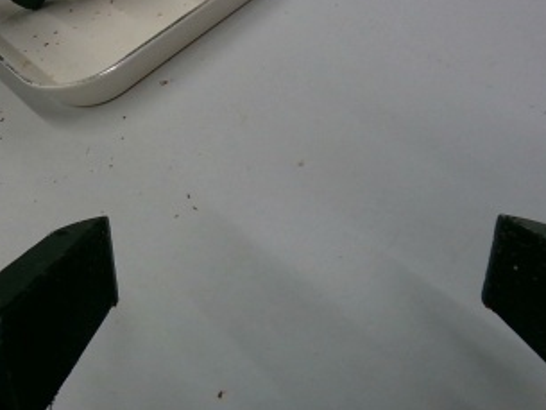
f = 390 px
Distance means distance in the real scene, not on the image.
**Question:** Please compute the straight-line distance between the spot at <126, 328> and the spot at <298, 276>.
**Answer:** 5.7 cm

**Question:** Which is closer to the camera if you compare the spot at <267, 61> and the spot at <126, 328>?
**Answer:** the spot at <126, 328>

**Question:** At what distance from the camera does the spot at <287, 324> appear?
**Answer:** 12.0 cm

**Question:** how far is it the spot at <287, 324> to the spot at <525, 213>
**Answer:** 8.8 cm

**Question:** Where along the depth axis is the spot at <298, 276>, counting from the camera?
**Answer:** 12.7 cm

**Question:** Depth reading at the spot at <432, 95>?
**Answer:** 16.1 cm

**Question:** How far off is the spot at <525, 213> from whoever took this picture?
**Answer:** 13.2 cm

